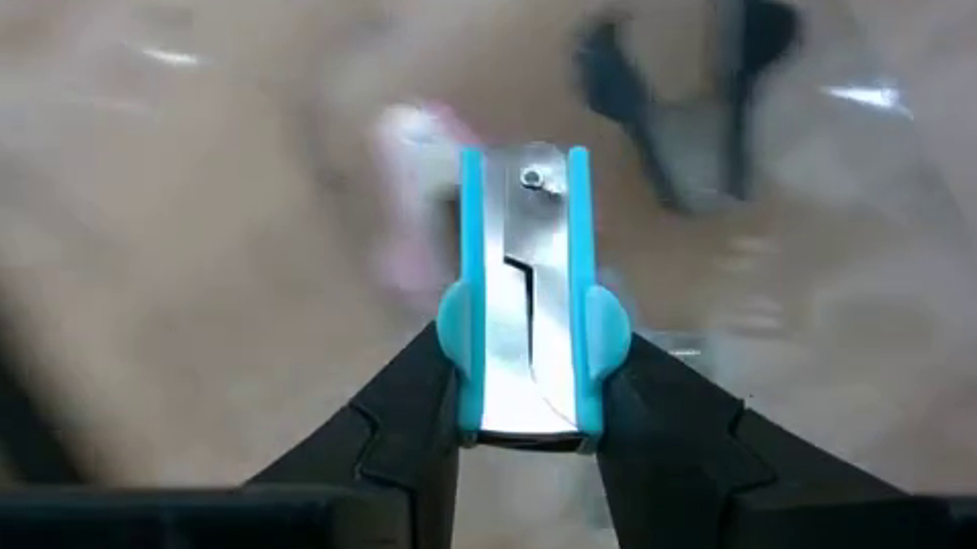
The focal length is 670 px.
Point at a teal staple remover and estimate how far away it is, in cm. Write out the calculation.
Location: (533, 330)
Edge pixels: (533, 144), (533, 447)
Apparent size = 447 - 144 = 303 px
Actual size ≈ 4.4 cm
Depth = focal length × actual size / apparent size = 670 × 4.4 / 303 = 9.7 cm
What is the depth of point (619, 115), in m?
0.190
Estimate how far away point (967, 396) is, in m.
0.175
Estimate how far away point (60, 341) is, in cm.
24.5
